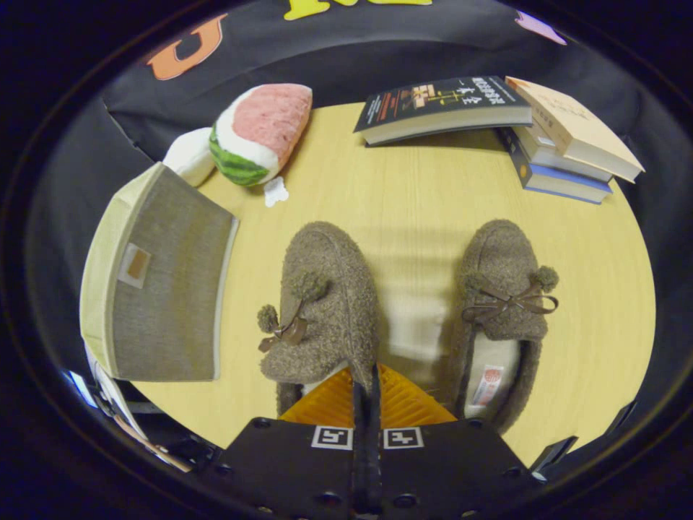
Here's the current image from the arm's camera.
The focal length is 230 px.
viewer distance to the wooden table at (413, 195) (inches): 11
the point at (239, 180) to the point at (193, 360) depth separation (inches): 3
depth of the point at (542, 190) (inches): 9
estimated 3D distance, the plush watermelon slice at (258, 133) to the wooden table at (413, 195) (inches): 10
